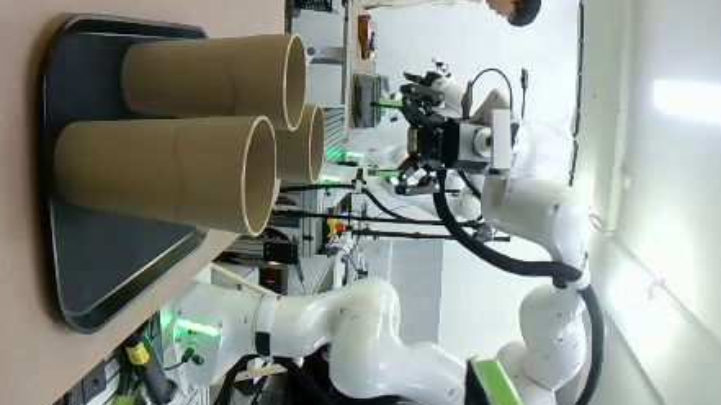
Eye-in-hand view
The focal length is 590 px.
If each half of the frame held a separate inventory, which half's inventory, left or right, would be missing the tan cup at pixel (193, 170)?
right
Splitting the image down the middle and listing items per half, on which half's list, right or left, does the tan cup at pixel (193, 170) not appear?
right
